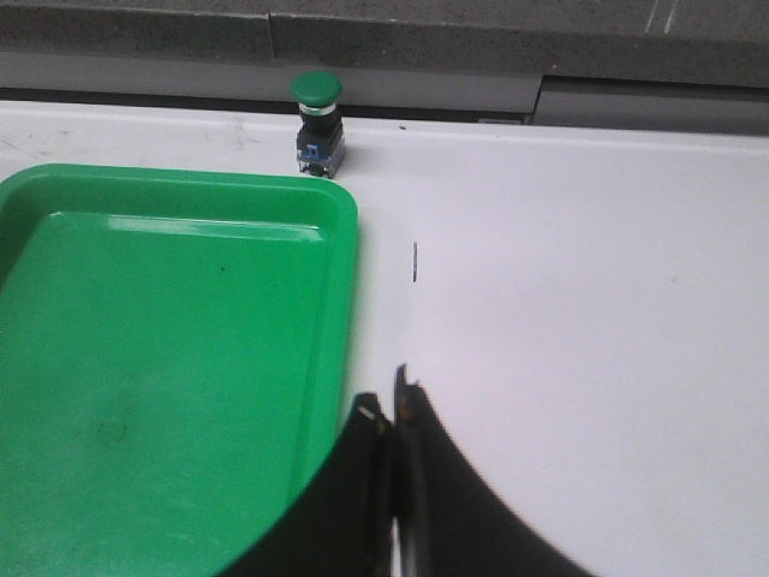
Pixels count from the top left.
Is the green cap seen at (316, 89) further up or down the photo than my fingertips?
Up.

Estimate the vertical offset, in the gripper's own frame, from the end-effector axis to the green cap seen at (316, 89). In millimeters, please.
Up 45 millimeters.

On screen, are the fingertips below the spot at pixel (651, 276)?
Yes.

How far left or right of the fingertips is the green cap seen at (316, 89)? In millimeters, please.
Left 53 millimeters.

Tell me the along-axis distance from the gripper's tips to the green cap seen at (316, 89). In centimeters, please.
36 centimeters.

